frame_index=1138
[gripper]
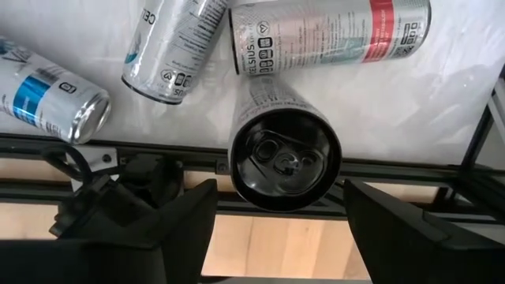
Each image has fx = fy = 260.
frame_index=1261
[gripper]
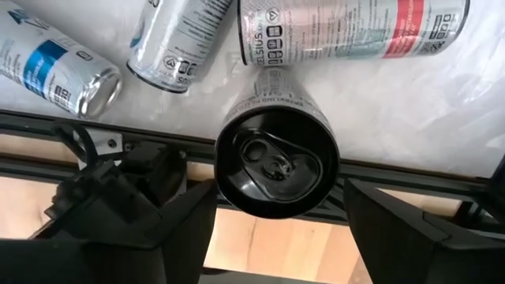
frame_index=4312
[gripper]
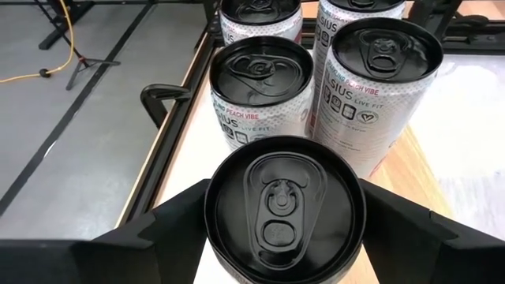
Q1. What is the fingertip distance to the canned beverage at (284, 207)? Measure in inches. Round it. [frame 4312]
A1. 1in

